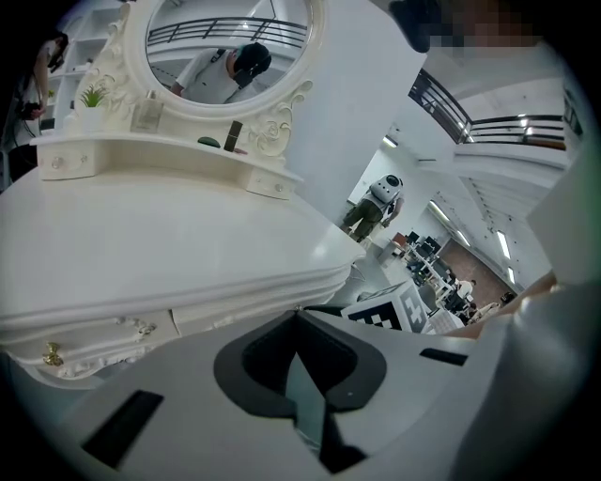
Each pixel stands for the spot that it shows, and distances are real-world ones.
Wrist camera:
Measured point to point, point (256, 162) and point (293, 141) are 43.3 centimeters apart.
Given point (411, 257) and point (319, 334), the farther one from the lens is point (411, 257).
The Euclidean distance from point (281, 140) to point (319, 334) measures 54.8 centimeters.
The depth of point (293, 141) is 63.6 centimeters.
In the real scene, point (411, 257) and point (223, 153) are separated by 574.6 centimeters, point to point.
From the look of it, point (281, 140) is 43.5 centimeters from the camera.
